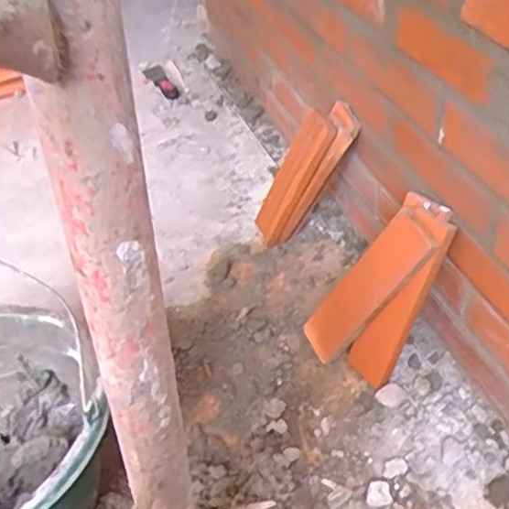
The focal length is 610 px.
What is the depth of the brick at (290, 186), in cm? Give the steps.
Endpoints: (324, 118), (262, 239)
Physical size ~ 21.3 cm
Apparent size = sqrt((324 - 262)**2 + (239 - 118)**2) = 136 px
Distance = focal length * physical size / apparent size = 610 * 21.3 / 136 = 95.5 cm
